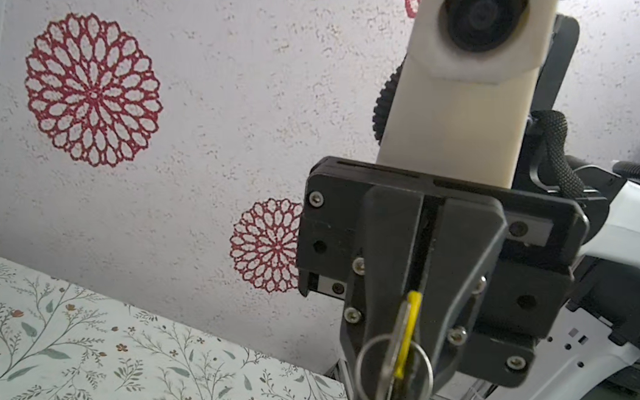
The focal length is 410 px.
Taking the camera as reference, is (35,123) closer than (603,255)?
No

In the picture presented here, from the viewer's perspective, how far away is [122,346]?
549 mm

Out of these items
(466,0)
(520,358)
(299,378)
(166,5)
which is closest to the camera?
(466,0)

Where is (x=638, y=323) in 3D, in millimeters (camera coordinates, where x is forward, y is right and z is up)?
(418, 291, -111)

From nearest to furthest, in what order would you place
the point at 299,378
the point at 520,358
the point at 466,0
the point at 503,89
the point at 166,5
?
1. the point at 466,0
2. the point at 503,89
3. the point at 520,358
4. the point at 166,5
5. the point at 299,378

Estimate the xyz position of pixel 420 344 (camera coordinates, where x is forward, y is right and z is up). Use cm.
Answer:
(11.2, 2.6, -3.7)

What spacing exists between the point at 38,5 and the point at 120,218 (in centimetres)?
31.1

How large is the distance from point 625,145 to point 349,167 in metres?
0.742

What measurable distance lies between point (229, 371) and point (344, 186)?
1.780ft

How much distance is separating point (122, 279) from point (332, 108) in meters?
0.461

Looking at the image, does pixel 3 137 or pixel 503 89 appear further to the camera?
pixel 3 137

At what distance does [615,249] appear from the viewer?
13.88 inches

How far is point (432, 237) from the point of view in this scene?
0.147 meters

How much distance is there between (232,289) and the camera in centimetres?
73.0

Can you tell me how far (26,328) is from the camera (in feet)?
1.619

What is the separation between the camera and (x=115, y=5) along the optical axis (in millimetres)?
578

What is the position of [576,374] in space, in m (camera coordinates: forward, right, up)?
(0.437, 0.253, -0.167)

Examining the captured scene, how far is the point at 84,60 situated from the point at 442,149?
0.608 metres

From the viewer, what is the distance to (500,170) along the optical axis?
0.166 metres

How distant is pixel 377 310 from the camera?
120 mm

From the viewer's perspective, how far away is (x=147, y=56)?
604 millimetres

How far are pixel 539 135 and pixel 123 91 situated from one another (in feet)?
1.867

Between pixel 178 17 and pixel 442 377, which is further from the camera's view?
pixel 178 17
